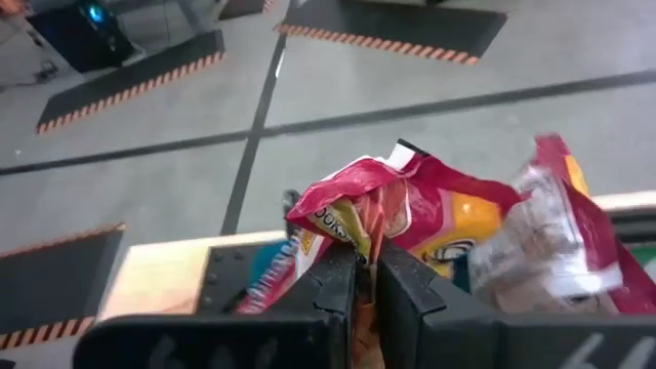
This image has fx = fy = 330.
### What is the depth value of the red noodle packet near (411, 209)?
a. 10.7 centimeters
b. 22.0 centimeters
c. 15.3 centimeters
a

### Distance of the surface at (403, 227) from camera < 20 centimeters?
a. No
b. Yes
b

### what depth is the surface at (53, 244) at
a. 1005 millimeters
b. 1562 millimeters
b

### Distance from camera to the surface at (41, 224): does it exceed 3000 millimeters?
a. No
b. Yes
a

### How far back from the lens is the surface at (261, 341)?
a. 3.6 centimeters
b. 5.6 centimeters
a

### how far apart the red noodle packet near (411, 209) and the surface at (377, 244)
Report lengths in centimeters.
2.1 centimeters

